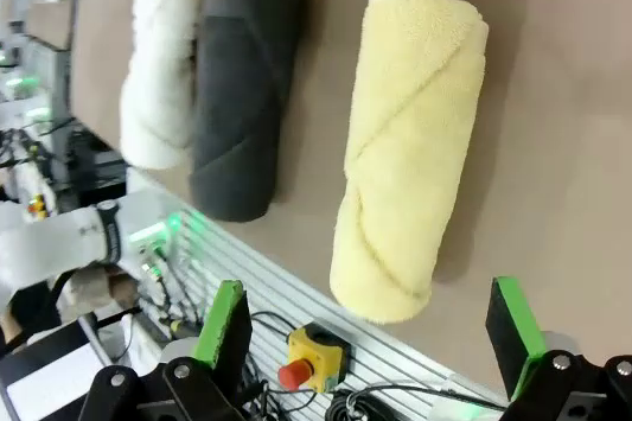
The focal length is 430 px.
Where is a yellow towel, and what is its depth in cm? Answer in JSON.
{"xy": [420, 67], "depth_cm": 23.2}
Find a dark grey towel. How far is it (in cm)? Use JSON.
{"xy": [251, 23], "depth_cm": 31.2}
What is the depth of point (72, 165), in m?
1.560
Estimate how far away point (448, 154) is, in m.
0.254
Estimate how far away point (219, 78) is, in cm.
32.8
